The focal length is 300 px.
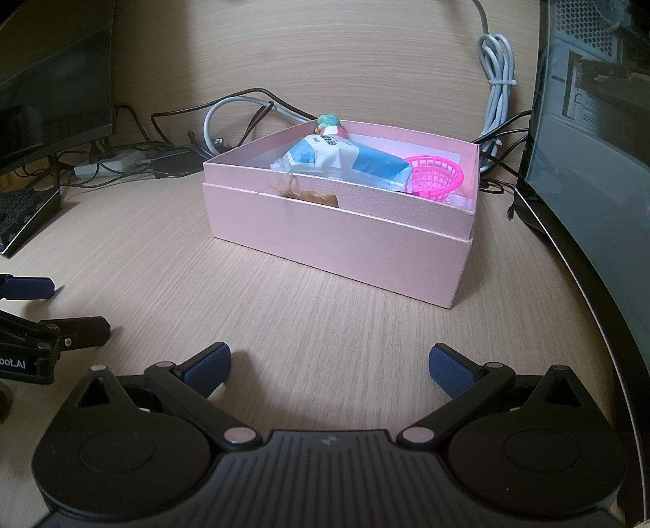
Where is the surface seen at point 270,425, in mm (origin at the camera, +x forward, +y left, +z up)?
(127, 27, -65)

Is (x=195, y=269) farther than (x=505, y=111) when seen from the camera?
No

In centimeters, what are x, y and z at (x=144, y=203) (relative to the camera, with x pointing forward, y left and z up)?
(30.7, 22.0, 9.4)

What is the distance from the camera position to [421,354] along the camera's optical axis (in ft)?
0.52

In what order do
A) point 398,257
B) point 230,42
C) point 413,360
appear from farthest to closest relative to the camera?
point 230,42 > point 398,257 > point 413,360

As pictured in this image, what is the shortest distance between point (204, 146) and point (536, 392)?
43.2cm

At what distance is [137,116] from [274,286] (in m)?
0.47

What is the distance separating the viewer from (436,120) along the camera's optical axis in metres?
0.33

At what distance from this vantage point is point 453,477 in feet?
0.15

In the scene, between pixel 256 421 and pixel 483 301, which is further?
pixel 483 301

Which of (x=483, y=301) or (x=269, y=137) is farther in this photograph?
(x=269, y=137)

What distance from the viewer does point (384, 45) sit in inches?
11.31

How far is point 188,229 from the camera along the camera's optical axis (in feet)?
0.84

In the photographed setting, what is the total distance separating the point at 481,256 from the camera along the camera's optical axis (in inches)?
8.95

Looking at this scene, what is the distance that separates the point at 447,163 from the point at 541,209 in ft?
0.35

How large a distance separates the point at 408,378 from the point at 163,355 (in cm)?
13.5

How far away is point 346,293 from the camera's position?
195 millimetres

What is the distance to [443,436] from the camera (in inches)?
2.25

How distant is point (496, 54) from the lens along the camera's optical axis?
0.24 meters

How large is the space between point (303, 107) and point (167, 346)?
345 mm

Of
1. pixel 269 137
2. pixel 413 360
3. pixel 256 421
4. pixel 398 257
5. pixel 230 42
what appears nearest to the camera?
pixel 256 421

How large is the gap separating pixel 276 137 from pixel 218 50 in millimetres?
226

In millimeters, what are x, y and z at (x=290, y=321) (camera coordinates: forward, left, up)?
(176, 23, -22)
